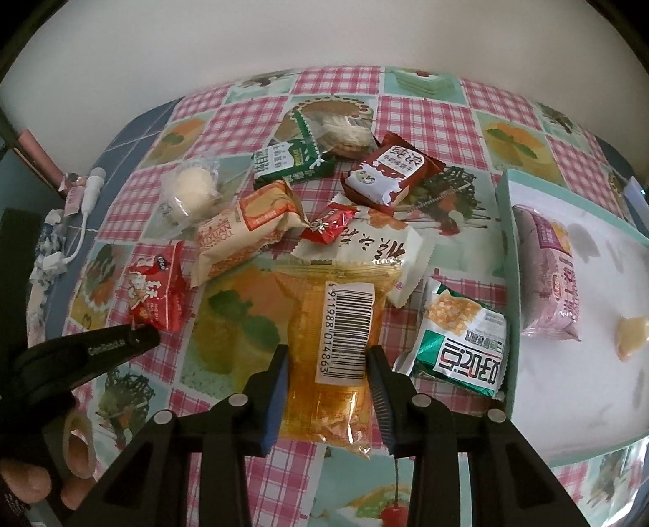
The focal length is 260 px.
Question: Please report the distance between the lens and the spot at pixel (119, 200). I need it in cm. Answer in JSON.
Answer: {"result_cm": 29.6}

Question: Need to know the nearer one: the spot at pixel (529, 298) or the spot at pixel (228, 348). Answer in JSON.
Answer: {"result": "spot at pixel (529, 298)"}

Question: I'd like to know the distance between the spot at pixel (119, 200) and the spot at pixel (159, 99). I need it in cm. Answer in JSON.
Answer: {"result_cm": 37.3}

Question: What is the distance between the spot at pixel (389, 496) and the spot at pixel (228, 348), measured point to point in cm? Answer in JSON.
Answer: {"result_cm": 15.5}

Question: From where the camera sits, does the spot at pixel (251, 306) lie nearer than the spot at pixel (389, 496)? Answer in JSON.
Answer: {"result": false}

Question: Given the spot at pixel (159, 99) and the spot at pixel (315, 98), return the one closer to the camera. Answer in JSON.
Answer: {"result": "spot at pixel (315, 98)"}

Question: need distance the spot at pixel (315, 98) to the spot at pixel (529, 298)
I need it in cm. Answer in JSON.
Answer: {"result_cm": 33.2}

